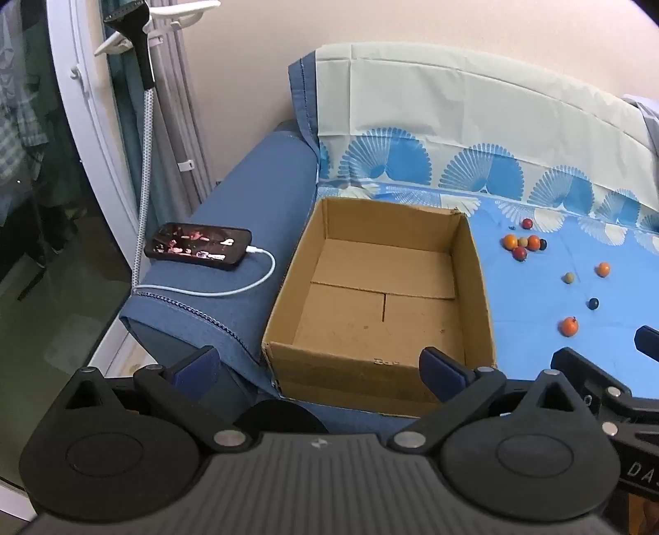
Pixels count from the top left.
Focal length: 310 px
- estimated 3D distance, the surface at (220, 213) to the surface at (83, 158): 762 millimeters
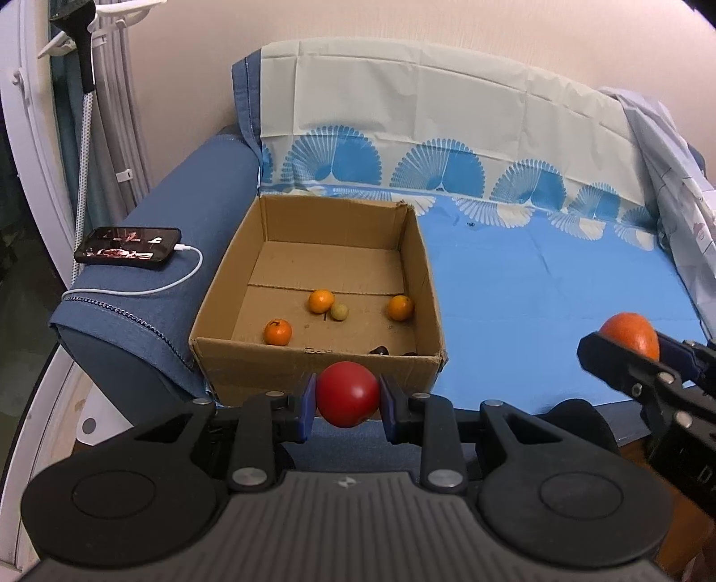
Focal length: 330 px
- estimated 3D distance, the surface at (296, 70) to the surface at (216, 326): 676 millimeters
